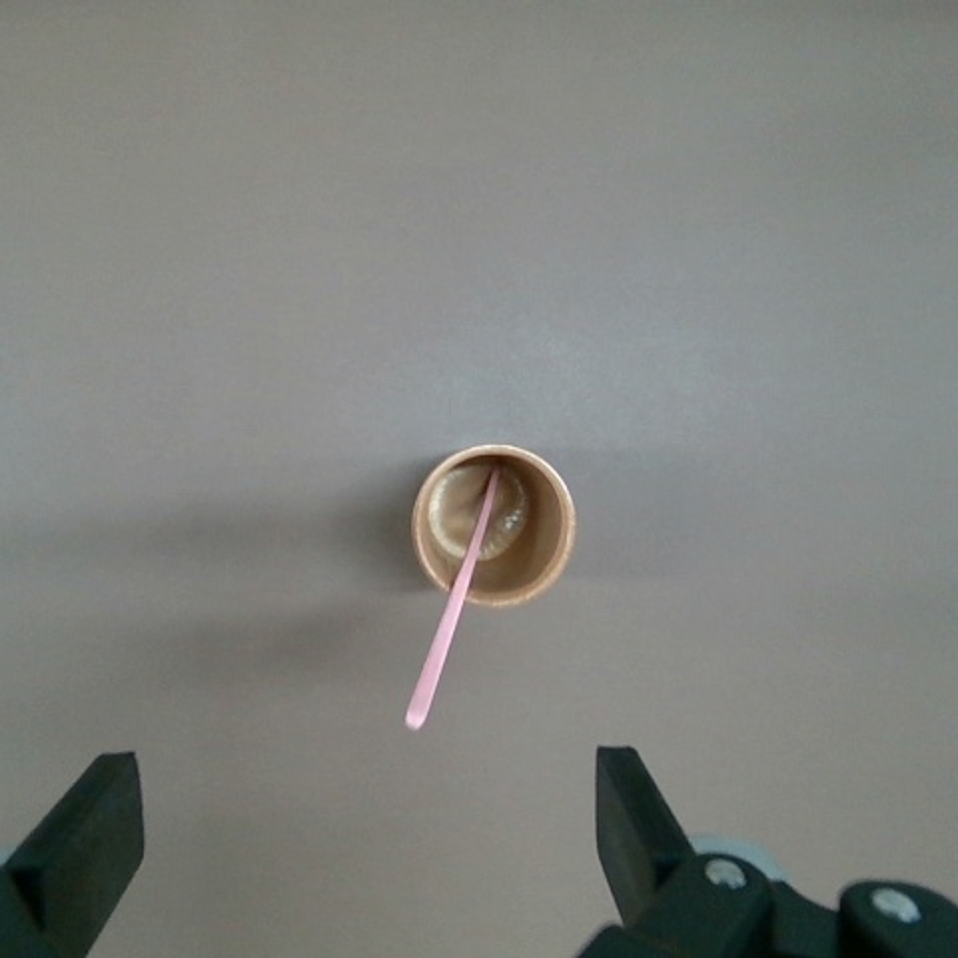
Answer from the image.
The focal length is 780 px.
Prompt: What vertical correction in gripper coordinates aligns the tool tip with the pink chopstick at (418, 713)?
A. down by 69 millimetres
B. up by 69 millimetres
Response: A.

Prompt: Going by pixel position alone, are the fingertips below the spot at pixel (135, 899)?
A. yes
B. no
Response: B.

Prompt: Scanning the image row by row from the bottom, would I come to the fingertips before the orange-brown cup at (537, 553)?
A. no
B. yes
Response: B.

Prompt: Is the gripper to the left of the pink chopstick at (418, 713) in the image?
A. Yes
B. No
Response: A.

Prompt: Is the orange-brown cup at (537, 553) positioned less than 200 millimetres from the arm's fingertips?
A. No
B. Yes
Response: A.

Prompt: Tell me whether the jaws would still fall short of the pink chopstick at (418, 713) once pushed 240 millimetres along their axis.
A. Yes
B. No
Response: B.

